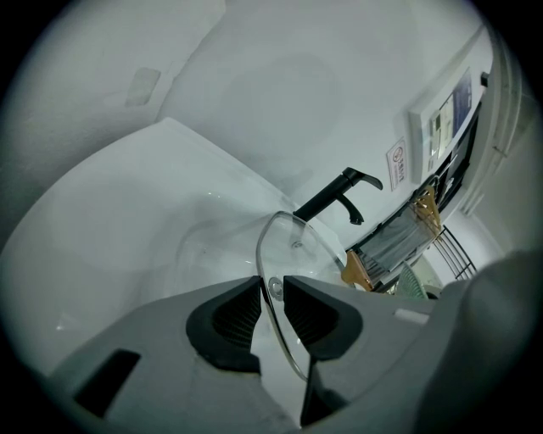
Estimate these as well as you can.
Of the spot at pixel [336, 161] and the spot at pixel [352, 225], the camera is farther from the spot at pixel [352, 225].
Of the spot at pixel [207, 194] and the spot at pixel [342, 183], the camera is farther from the spot at pixel [342, 183].
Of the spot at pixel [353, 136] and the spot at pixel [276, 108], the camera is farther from the spot at pixel [353, 136].
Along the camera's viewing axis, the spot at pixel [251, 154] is 288 mm out.
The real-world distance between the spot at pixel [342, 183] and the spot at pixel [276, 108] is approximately 223 mm.
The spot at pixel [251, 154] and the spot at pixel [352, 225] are 558 mm apart.
